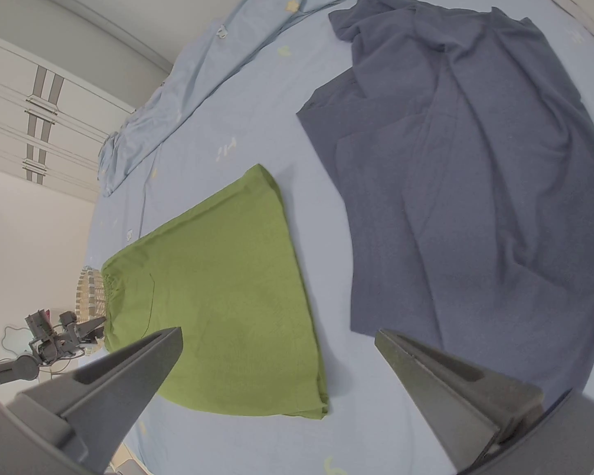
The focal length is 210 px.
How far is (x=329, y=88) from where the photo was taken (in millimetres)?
240

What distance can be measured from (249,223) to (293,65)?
0.935ft

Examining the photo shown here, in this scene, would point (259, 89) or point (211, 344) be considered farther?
point (259, 89)

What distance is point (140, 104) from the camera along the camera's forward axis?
0.894 metres

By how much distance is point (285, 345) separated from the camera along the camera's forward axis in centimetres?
19.2

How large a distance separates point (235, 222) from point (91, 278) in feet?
1.756

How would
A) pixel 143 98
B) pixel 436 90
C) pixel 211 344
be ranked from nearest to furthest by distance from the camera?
1. pixel 436 90
2. pixel 211 344
3. pixel 143 98

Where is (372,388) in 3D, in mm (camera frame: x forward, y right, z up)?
(154, 66, -127)

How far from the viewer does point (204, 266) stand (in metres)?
0.276

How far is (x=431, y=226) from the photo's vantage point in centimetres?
15.2

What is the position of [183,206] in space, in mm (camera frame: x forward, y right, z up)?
(352, -207, 56)

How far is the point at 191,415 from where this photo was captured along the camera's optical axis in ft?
0.777

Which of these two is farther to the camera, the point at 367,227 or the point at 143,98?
the point at 143,98

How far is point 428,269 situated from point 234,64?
1.747 feet

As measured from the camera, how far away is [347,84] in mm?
225

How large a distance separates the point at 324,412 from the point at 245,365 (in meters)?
0.093

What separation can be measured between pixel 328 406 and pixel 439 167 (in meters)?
0.230

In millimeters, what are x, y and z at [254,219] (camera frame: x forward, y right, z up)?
(252, -51, 22)

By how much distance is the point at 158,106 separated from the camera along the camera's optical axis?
49.2 cm

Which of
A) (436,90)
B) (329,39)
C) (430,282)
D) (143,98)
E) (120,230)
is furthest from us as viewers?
(143,98)

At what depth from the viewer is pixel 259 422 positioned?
190mm

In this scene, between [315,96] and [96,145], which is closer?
[315,96]

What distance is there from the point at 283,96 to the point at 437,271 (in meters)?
0.309
